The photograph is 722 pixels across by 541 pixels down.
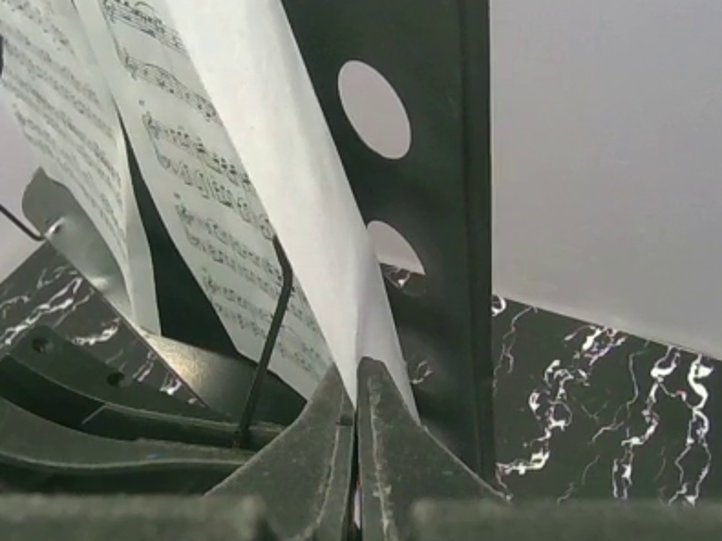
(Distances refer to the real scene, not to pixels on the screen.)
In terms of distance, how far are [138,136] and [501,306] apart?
72.2 centimetres

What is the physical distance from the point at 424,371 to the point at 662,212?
2.076 feet

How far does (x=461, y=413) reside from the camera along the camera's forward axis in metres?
0.203

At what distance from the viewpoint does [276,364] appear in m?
0.324

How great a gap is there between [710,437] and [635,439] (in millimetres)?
78

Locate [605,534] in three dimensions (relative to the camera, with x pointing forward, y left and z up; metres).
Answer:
(0.032, -0.011, -0.012)

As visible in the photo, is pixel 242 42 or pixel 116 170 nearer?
pixel 242 42

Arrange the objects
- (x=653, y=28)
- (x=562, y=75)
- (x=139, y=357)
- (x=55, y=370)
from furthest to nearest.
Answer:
1. (x=139, y=357)
2. (x=562, y=75)
3. (x=653, y=28)
4. (x=55, y=370)

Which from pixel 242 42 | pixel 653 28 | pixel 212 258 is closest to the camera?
pixel 242 42

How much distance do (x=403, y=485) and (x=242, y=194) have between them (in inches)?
6.59

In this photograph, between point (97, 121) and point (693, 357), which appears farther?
point (693, 357)

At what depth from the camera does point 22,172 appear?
3.827 ft

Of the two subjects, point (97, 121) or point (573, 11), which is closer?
point (97, 121)

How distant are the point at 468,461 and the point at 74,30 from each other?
0.684 feet

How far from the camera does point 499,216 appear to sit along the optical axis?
874mm

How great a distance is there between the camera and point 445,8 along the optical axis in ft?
0.376

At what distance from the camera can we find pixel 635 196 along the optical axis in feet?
2.478

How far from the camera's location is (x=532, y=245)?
879 mm

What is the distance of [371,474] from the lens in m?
0.085

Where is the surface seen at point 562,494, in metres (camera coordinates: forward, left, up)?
(0.748, -0.212, -0.236)

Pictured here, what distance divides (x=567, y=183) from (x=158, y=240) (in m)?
0.564

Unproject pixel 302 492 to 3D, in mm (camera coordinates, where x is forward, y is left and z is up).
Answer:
(79, 6, -25)

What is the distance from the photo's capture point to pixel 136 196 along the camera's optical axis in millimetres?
313
